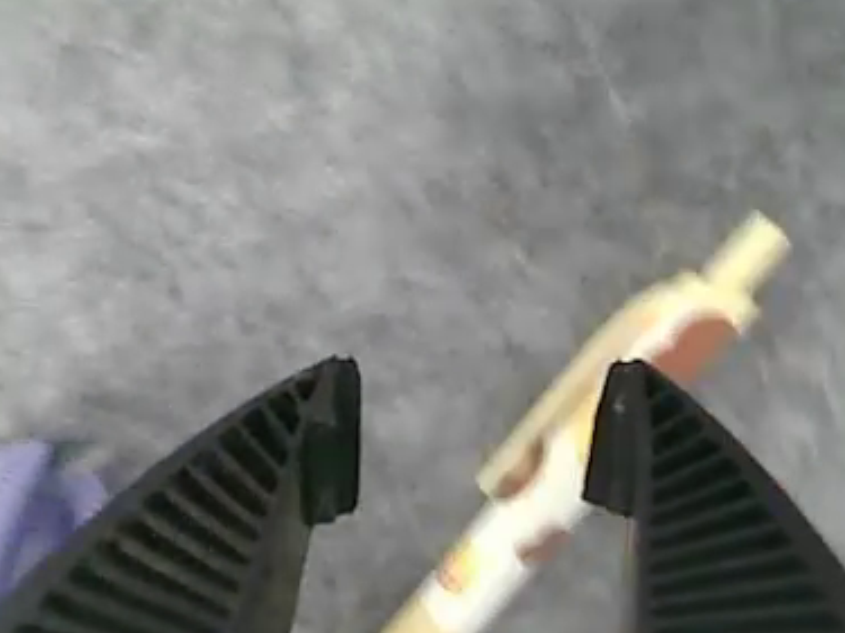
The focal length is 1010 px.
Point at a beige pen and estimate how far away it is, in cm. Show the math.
Position in the image: (688, 316)
Edges: (489, 462), (569, 531)
Size in pixels = √((569 − 489)² + (531 − 462)²) = 106 px
True size ≈ 1.6 cm
Depth = focal length × true size / size in pixels = 1010 × 1.6 / 106 = 15.2 cm
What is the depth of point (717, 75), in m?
0.147
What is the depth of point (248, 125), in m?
0.167
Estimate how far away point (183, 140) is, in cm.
17.0
